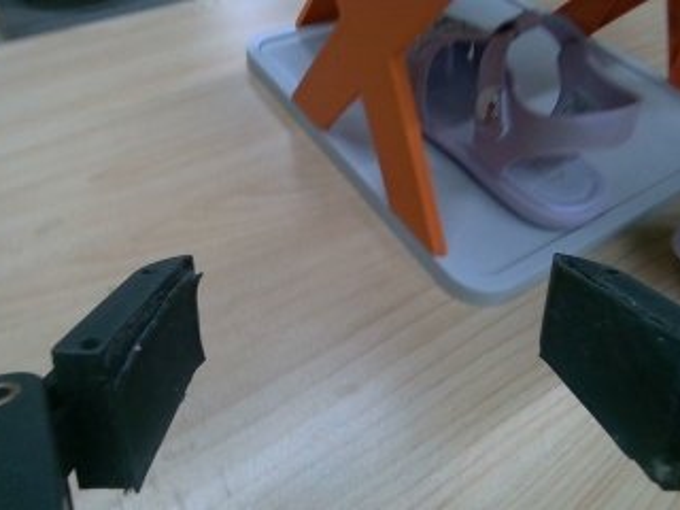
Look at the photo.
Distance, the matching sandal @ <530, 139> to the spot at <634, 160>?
10 cm
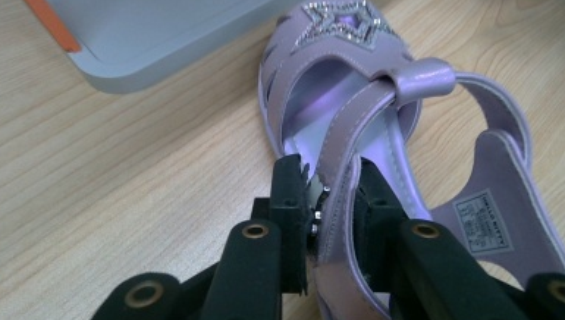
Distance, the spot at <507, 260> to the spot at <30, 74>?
23 cm
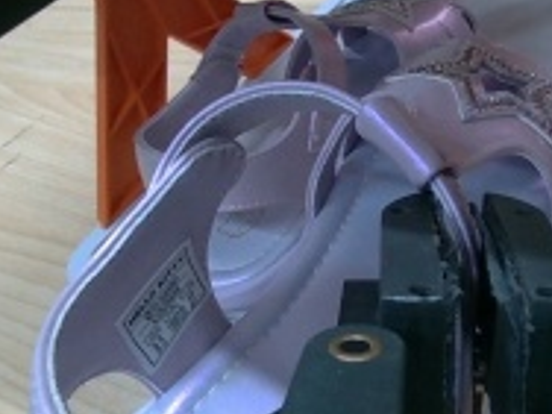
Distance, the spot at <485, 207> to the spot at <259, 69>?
24 cm
